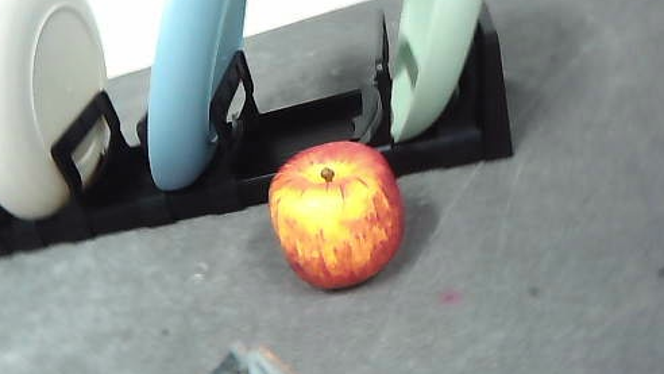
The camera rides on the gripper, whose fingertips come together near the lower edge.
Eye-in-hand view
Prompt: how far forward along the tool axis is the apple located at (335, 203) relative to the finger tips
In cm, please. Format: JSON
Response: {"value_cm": 16.4}

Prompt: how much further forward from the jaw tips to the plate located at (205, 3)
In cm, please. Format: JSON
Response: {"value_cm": 25.7}

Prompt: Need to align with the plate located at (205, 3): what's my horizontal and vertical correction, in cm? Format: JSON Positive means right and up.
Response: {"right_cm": -2.3, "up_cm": 7.6}

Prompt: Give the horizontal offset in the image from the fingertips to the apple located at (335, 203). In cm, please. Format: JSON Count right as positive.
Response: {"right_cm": 4.2}

